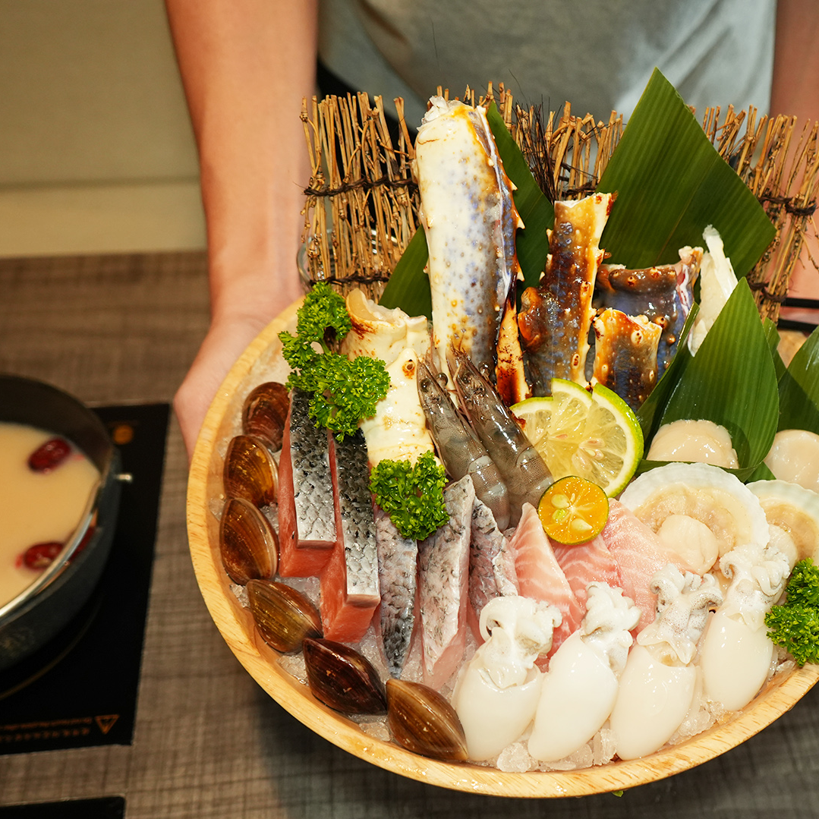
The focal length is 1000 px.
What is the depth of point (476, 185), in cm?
49.0
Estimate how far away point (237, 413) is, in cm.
51.4
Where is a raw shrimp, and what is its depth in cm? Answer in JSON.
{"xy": [502, 437], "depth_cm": 51.1}
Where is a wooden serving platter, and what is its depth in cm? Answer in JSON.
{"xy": [400, 757], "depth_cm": 40.1}
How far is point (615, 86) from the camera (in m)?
0.665
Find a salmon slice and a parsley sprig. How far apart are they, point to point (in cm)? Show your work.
Salmon slice: at (351, 546), depth ≈ 44.6 cm
Parsley sprig: at (332, 368), depth ≈ 48.3 cm
Offset across the image ≈ 8.4 cm
Depth offset = 48.3 - 44.6 = 3.7 cm
Total distance = √(offset across the image² + depth offset²) = √(8.4² + 3.7²) = 9.2 cm
